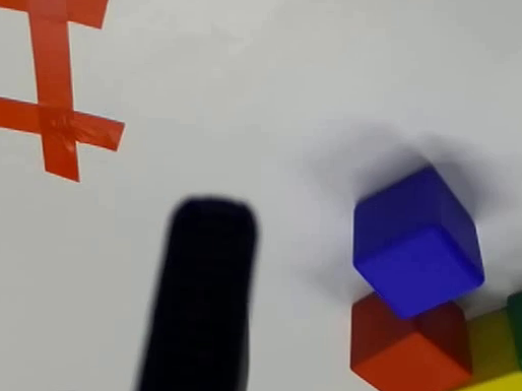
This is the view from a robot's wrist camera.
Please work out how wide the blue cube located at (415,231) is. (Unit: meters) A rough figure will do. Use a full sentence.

To fit around the blue cube located at (415,231), the fingers should spread 0.06 meters.

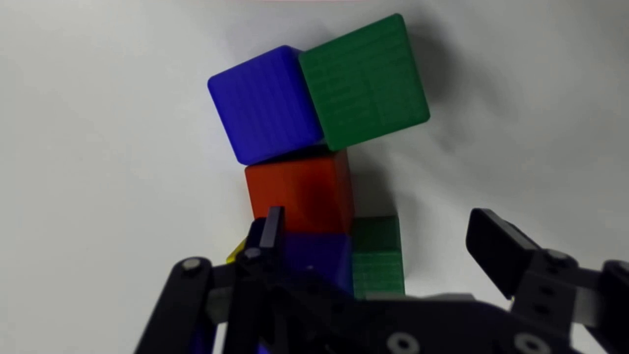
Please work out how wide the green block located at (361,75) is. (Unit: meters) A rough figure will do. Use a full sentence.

To fit around the green block located at (361,75), the fingers should spread 0.05 meters.

